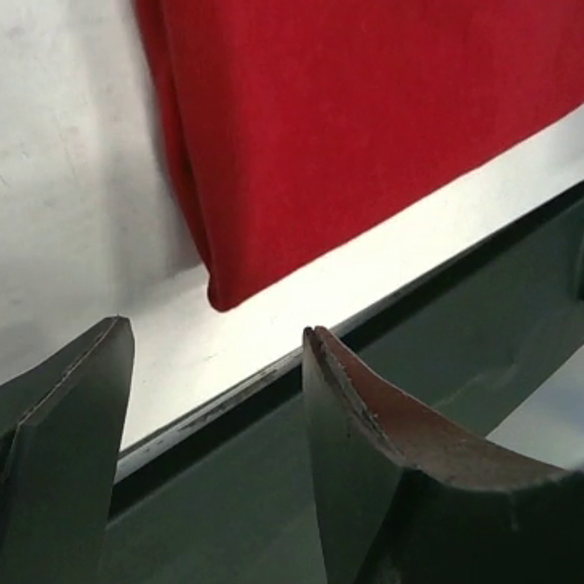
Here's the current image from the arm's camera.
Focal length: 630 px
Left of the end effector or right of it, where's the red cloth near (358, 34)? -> right
